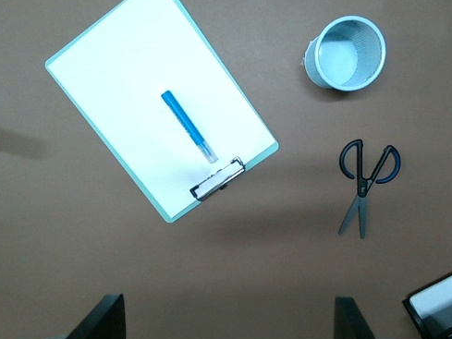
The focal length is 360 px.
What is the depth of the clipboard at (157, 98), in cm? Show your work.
Real span ≈ 30.9 cm
Opposite edges: (101, 18), (221, 188)
Span in pixels = √((221 − 101)² + (188 − 18)²) = 208 px
Depth = focal length × real span / span in pixels = 360 × 30.9 / 208 = 53.5 cm
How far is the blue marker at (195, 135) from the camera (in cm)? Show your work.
Real span ≈ 12.9 cm
Opposite edges: (164, 92), (215, 161)
Span in pixels = √((215 − 164)² + (161 − 92)²) = 86 px
Depth = focal length × real span / span in pixels = 360 × 12.9 / 86 = 54.0 cm
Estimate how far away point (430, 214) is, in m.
0.589
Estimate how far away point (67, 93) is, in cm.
54.3
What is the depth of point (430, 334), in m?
0.577
